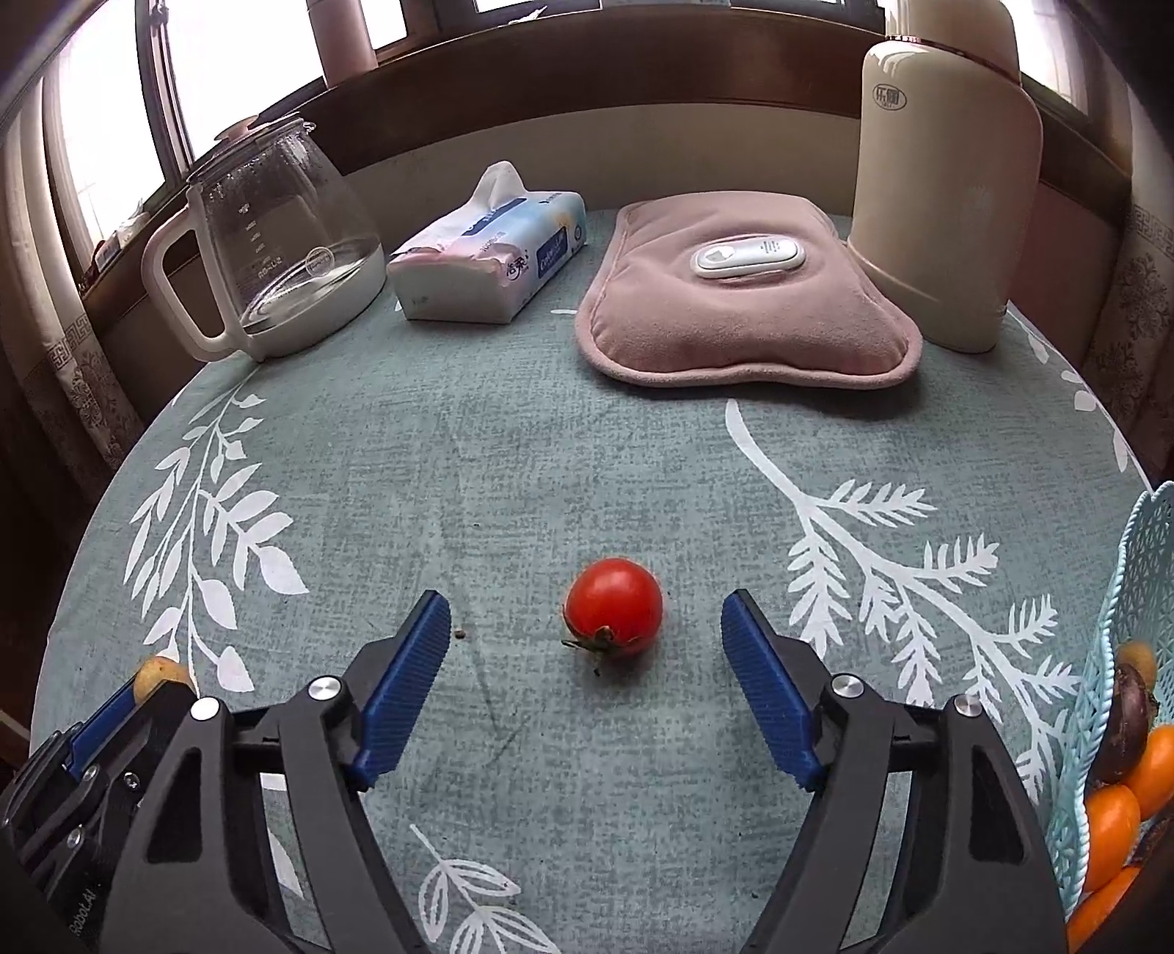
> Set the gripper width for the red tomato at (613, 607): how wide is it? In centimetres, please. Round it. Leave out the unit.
3
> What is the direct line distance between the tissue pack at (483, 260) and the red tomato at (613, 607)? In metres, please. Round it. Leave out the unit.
0.21
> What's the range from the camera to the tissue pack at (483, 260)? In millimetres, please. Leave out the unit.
231
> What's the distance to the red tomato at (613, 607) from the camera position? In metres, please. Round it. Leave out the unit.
0.12
